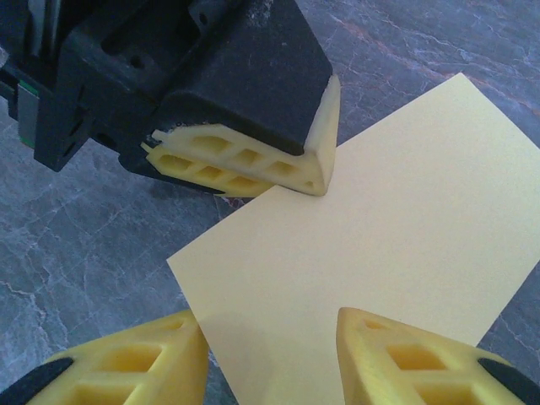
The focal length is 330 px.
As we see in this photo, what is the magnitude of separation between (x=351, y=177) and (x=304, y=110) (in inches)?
2.10

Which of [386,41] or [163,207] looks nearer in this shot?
[163,207]

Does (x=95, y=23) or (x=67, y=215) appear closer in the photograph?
(x=95, y=23)

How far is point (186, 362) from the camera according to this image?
7.1 centimetres

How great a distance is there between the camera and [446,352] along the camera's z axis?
2.60 inches

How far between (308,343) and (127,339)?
2.17 inches

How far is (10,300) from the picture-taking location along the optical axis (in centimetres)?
13.3

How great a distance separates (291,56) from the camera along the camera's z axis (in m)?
0.091

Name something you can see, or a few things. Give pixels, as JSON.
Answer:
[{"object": "paper", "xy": [380, 229]}]

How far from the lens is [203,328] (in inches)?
3.44

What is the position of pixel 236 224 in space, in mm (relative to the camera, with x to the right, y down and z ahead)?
(-12, 8, 108)

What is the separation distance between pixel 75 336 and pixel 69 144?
78 mm

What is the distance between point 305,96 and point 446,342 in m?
0.069

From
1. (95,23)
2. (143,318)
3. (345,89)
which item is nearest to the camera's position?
(95,23)

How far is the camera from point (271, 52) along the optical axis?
86mm

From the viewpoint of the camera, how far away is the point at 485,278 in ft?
0.479

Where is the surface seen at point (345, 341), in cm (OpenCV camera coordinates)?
(1.8, 3.6, 8.3)

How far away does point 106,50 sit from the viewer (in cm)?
6.7
